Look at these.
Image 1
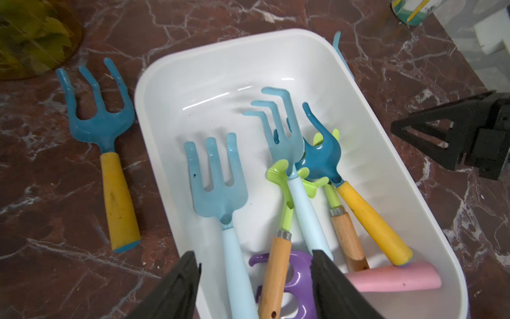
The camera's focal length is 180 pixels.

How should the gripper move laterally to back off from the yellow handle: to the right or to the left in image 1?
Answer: Right
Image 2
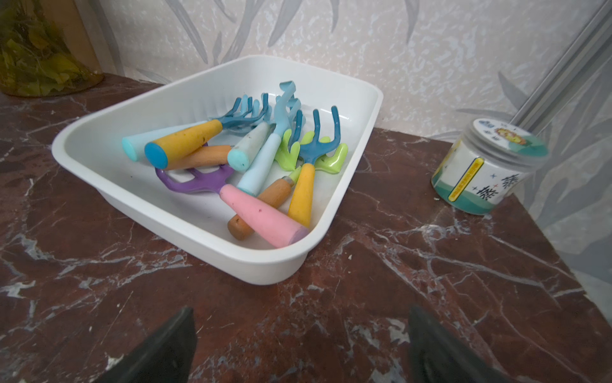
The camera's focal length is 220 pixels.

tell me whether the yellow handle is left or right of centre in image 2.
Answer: Left
